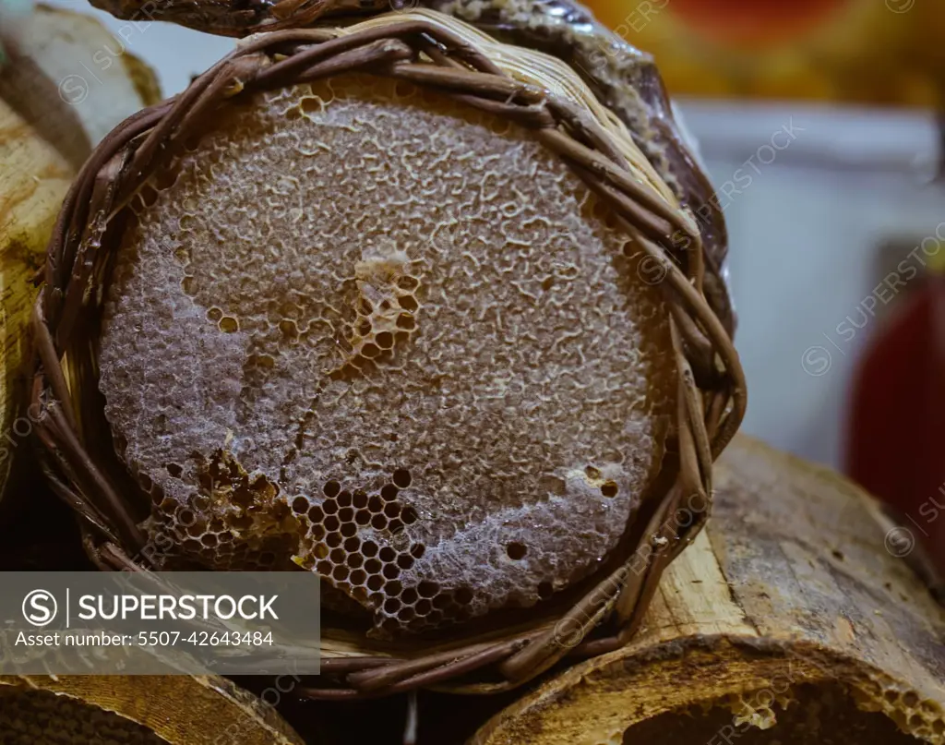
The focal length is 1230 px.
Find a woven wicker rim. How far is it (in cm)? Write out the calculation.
Pixel: (469, 85)
Endpoints: (83, 170), (707, 476)
Apparent span = sqrt((707 - 83)^2 + (476 - 170)^2) = 695 px
Actual span: about 18.5 cm
Distance = focal length * actual span / apparent span = 1230 * 18.5 / 695 = 32.7 cm
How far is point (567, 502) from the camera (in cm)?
33.6
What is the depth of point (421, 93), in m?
0.324
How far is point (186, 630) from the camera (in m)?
0.336
